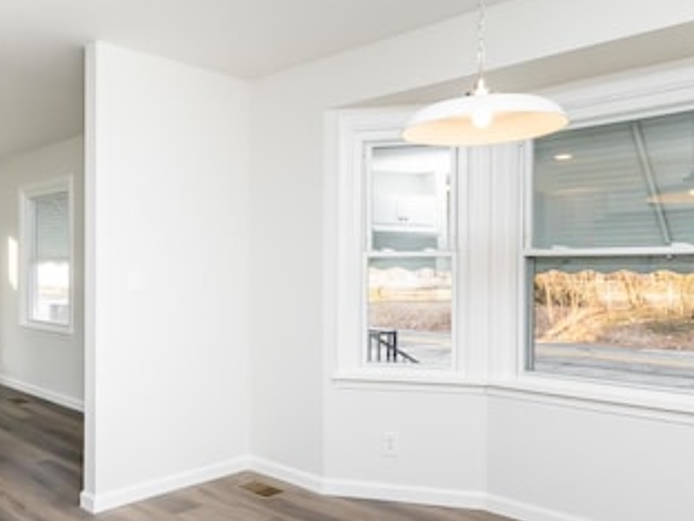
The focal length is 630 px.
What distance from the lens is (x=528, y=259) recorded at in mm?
3543

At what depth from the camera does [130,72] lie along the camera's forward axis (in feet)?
12.0

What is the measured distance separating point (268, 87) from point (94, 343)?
6.52 ft

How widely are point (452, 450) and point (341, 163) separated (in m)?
1.81

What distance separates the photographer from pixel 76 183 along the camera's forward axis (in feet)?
19.6

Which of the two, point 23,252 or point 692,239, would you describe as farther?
point 23,252

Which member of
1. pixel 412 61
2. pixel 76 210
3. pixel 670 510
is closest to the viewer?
pixel 670 510

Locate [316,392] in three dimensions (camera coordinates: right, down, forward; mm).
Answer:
(-195, 828, 3851)

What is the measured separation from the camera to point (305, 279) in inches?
155

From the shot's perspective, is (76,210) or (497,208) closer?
(497,208)

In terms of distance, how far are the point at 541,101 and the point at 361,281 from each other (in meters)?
2.15

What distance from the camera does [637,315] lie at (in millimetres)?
3269

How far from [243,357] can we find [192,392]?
1.50 feet

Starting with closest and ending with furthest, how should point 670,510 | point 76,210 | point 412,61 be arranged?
point 670,510, point 412,61, point 76,210

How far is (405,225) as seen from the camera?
388cm

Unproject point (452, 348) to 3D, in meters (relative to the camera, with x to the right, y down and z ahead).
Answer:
(0.61, 0.52, 3.69)

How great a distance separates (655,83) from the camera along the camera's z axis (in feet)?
10.3

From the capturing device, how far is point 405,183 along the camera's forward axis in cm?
389

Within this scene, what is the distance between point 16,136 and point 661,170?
18.1ft

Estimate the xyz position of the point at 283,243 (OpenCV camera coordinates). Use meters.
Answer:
(-0.42, -0.10, 4.07)

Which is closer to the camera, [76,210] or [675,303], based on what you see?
[675,303]

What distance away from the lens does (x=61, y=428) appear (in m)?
5.15

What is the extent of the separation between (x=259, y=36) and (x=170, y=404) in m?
2.22
